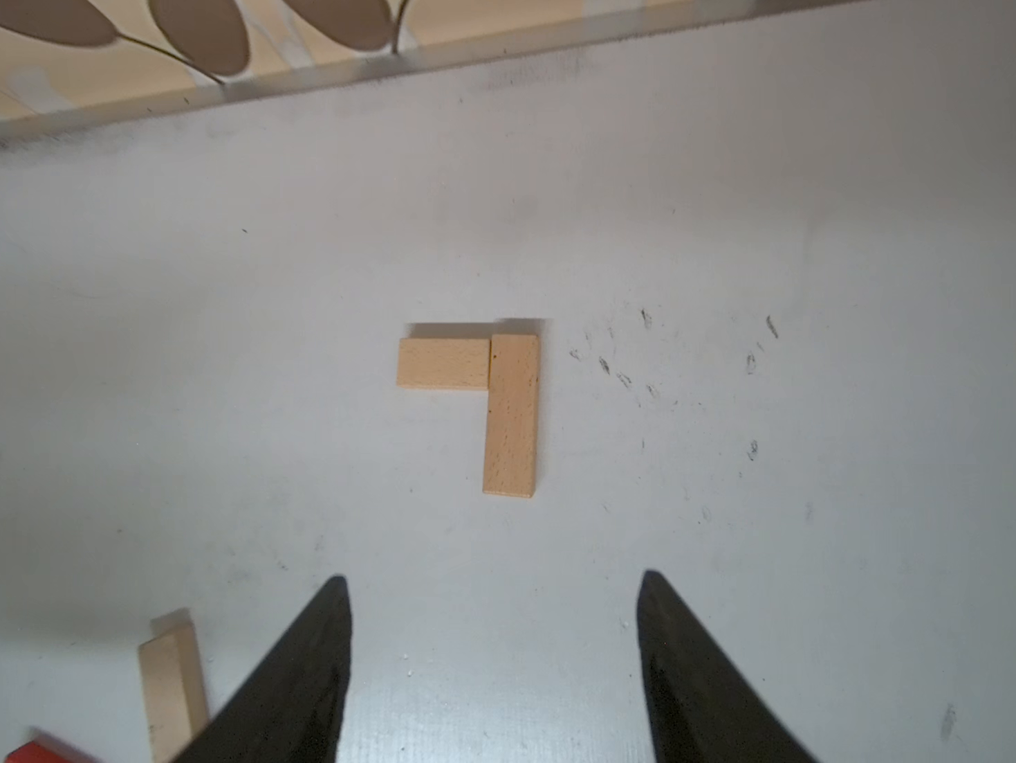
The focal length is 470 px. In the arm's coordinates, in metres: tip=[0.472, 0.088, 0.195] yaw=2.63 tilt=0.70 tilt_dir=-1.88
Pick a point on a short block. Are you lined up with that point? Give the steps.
Short block: at (443, 361)
Spot straight below the gripper: (536, 505)
Error right in the image ≈ -0.054 m
Error up in the image ≈ 0.080 m
Image right, in the arm's axes = (cos(yaw), sin(yaw)) = (cos(2.63), sin(2.63)) = (-0.872, 0.490)
Image up, in the arm's axes = (-sin(yaw), cos(yaw)) = (-0.490, -0.872)
Move = error right × image right + error up × image up = -0.054 × (-0.872, 0.490) + 0.080 × (-0.490, -0.872) = (0.008, -0.096) m
Goal = tip + move = (0.472, 0.088) + (0.008, -0.096) = (0.480, -0.008) m
Length of the move = √(0.008² + (-0.096)²) = 0.096 m
Lined up (within 0.02 m)? 0.096 ≥ 0.02, so no
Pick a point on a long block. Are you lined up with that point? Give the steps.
Long block: at (512, 413)
Spot straight below the gripper: (536, 505)
Error right in the image ≈ -0.012 m
Error up in the image ≈ 0.050 m
Image right, in the arm's axes = (cos(yaw), sin(yaw)) = (cos(2.63), sin(2.63)) = (-0.872, 0.490)
Image up, in the arm's axes = (-sin(yaw), cos(yaw)) = (-0.490, -0.872)
Move = error right × image right + error up × image up = -0.012 × (-0.872, 0.490) + 0.050 × (-0.490, -0.872) = (-0.014, -0.049) m
Goal = tip + move = (0.472, 0.088) + (-0.014, -0.049) = (0.458, 0.039) m
Length of the move = √((-0.014)² + (-0.049)²) = 0.051 m
Lined up (within 0.02 m)? 0.051 ≥ 0.02, so no
